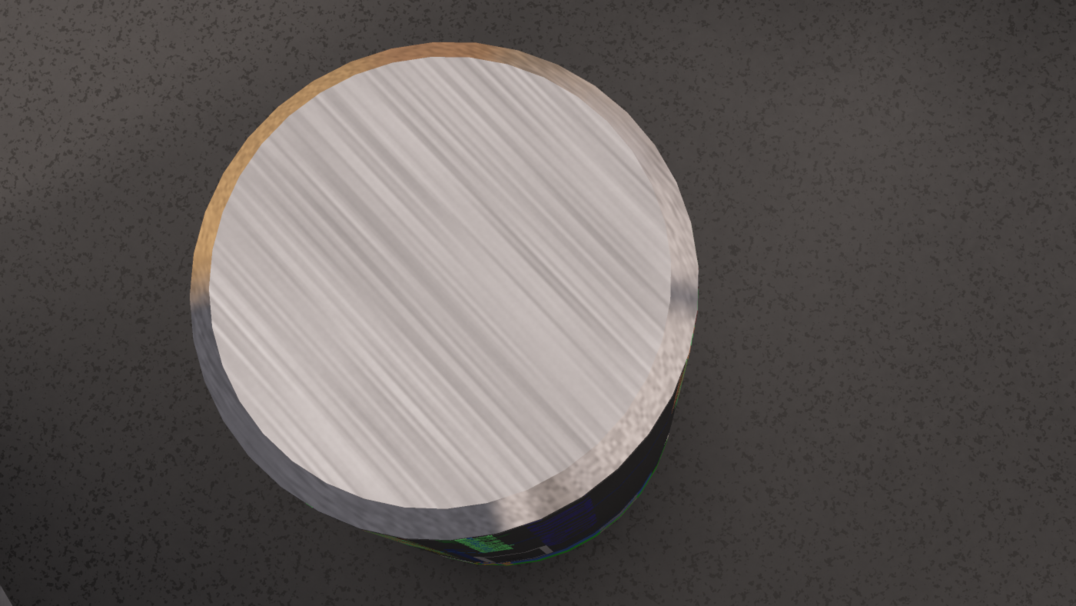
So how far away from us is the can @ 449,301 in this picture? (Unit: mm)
It's 198 millimeters away.
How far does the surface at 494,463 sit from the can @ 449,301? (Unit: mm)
~24 millimeters
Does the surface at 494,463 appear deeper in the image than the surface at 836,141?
No.
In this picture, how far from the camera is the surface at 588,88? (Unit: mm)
207 millimeters or so.
